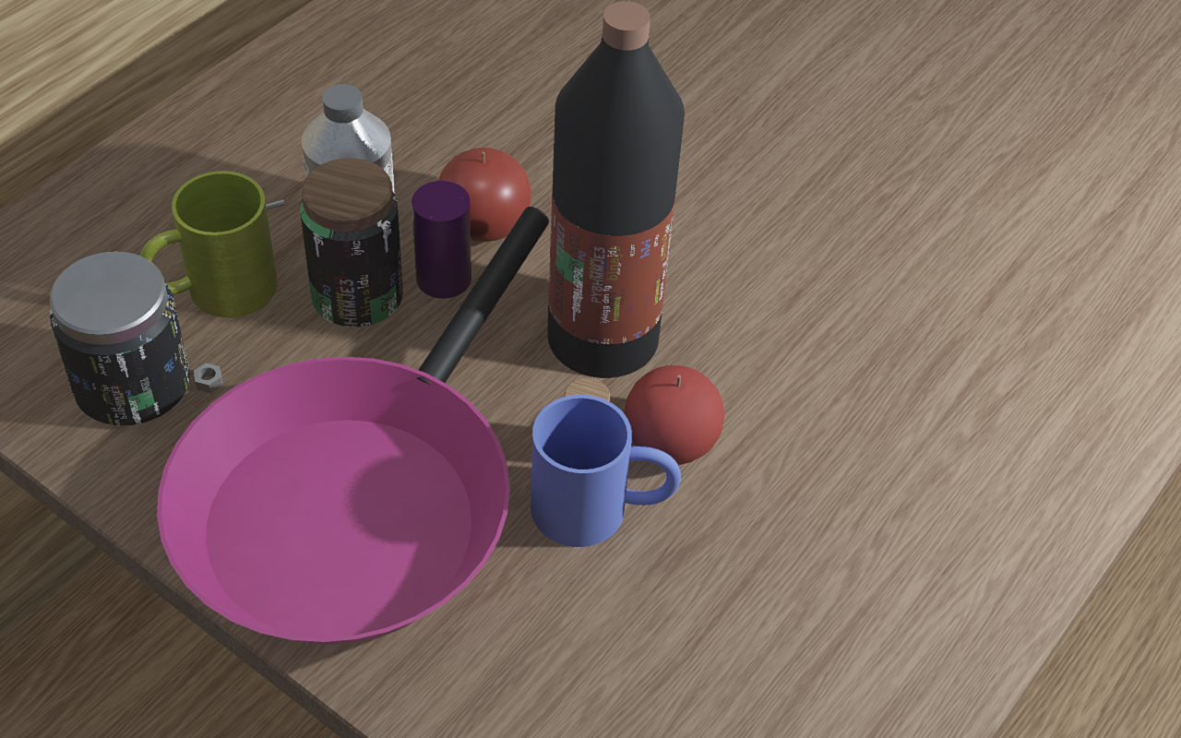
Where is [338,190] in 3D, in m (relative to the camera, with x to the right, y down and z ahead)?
(-0.186, -0.131, 1.207)

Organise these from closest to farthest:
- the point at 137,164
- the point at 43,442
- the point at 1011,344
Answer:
the point at 43,442 < the point at 1011,344 < the point at 137,164

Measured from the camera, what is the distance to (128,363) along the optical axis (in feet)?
3.79

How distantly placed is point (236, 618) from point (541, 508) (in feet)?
0.73

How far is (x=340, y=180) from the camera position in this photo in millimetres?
1214

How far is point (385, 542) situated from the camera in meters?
1.15

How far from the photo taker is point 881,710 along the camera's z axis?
108.6 centimetres

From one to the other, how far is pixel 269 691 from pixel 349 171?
33.07 inches

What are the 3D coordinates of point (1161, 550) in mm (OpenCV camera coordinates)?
(709, 225, 2037)

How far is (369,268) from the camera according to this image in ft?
4.04

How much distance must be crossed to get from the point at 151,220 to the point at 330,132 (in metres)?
0.20

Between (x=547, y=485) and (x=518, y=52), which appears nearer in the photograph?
(x=547, y=485)

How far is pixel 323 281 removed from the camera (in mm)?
1244

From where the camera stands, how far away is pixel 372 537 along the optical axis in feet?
3.78

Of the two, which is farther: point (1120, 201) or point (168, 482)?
point (1120, 201)

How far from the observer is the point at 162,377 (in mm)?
1186

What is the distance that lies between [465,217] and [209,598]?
35.5cm

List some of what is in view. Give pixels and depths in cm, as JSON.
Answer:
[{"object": "jar", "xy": [351, 242], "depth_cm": 120.3}, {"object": "bottle", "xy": [613, 201], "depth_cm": 111.6}]
